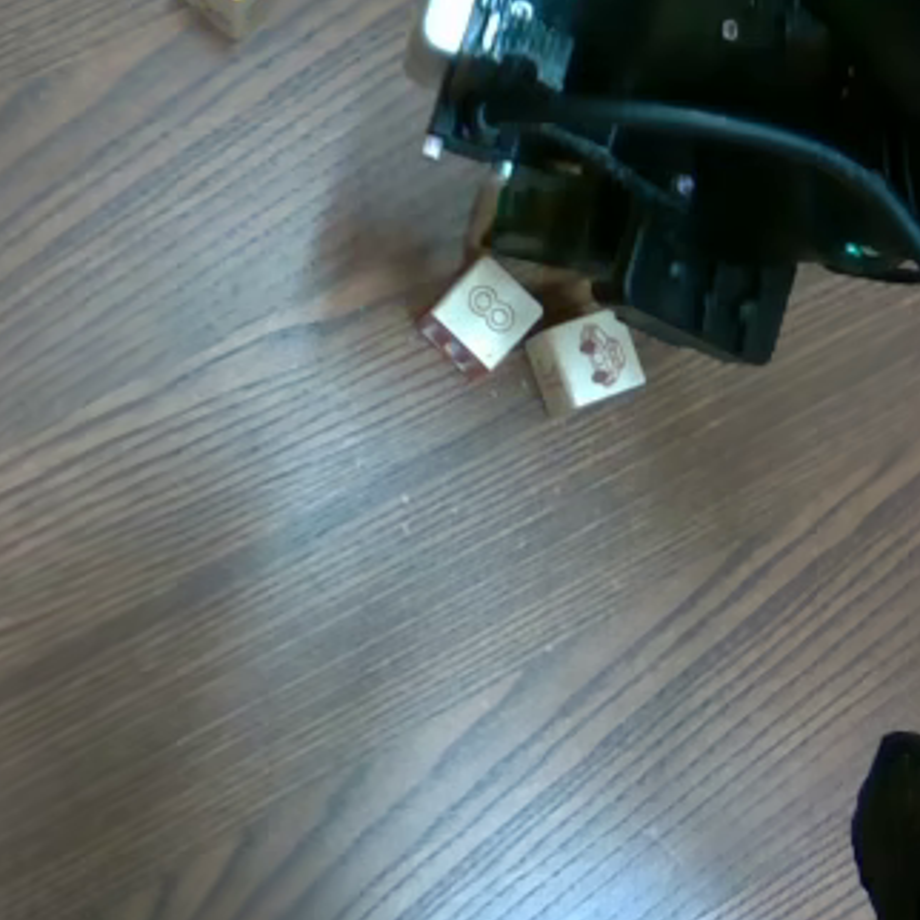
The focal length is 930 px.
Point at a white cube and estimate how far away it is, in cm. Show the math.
Location: (584, 358)
Opposite edges: (539, 377), (631, 347)
Size in the image = sqrt((631 - 539)**2 + (377 - 347)**2) = 97 px
Real size ~ 3.5 cm
Distance from the camera = focal length * real size / size in the image = 930 * 3.5 / 97 = 33.6 cm
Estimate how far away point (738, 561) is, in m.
0.37
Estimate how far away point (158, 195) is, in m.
0.35
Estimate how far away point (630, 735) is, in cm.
36.1
